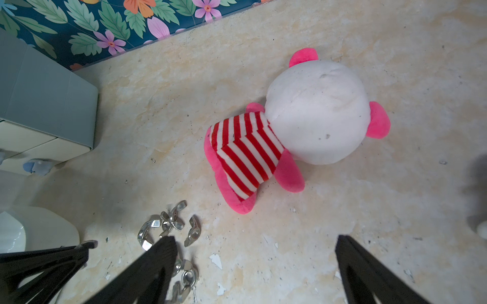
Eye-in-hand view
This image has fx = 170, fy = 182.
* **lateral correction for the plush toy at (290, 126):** right
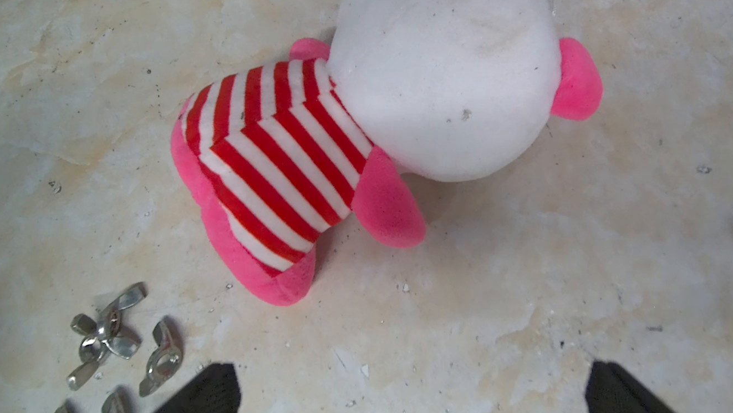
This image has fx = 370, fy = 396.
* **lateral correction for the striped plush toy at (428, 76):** right
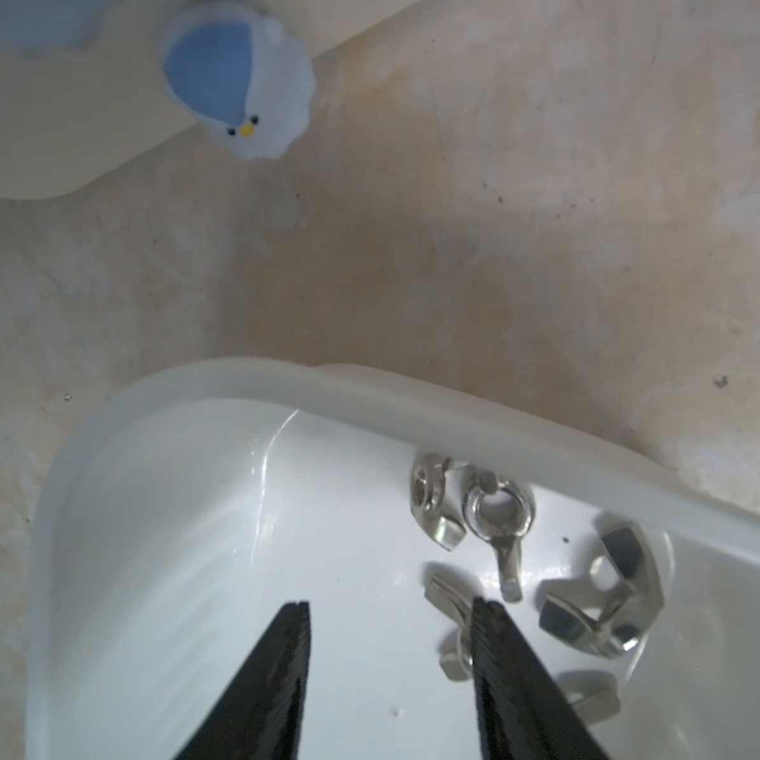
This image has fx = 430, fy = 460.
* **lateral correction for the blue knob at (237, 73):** left
